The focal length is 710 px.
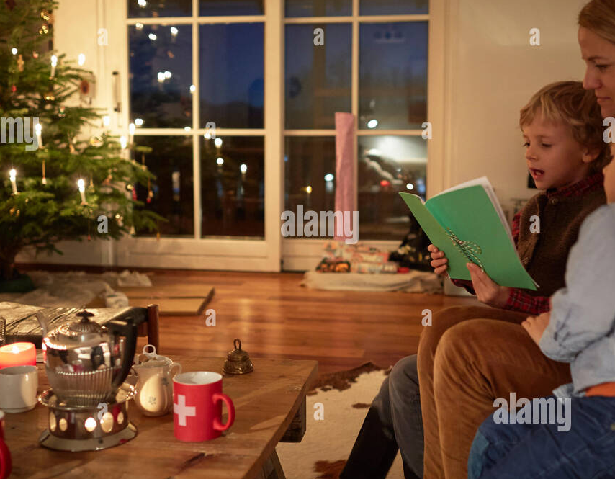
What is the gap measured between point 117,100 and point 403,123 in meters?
1.81

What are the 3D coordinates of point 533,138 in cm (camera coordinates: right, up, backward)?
(45, 20, -141)

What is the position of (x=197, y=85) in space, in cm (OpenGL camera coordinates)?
(-69, 97, -453)

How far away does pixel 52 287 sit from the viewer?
12.1 ft

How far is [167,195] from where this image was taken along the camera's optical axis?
4678mm

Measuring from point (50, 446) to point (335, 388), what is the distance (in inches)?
53.8

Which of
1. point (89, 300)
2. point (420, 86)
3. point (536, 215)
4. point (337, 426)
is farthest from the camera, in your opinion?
point (420, 86)

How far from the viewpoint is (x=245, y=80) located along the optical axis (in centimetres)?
453

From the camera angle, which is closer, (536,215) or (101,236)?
(536,215)

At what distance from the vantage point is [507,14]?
3.90 m

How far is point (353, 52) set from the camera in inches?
174

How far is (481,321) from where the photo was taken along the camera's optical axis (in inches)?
44.5

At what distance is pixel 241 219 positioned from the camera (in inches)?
182

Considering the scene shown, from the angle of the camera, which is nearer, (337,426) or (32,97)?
(337,426)

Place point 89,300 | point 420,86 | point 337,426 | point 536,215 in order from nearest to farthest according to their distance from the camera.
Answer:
1. point 536,215
2. point 337,426
3. point 89,300
4. point 420,86

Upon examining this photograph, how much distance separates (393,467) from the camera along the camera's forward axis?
5.53 feet

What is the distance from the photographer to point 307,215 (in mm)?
4624

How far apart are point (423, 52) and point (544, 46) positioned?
0.77 m

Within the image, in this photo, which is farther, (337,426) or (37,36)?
(37,36)

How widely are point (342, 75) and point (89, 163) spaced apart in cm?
173

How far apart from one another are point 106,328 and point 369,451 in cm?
59

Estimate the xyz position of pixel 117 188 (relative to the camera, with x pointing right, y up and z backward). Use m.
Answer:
(-1.14, 0.31, -4.33)

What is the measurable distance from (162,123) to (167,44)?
49 cm
